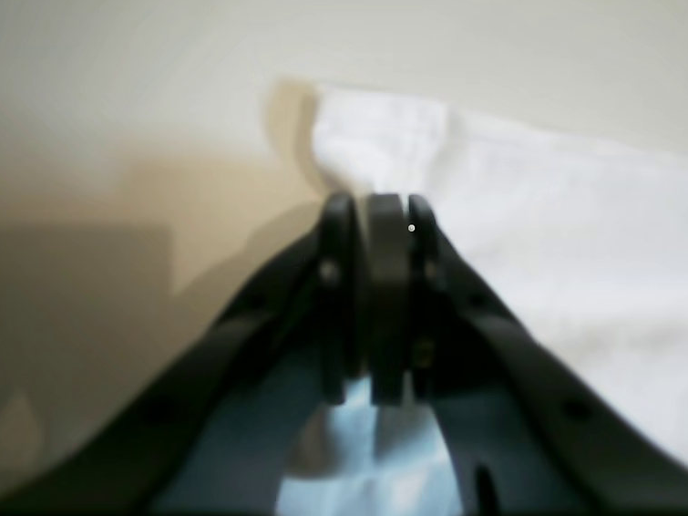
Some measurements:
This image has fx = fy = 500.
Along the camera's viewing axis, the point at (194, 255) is 0.127 m out.
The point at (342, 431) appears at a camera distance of 0.126 m.
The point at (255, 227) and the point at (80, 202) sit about 0.044 m from each other.
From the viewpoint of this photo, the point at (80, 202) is 0.129 m away.
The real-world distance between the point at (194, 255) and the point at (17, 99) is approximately 0.060 m.
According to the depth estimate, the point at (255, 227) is 0.127 m from the camera.
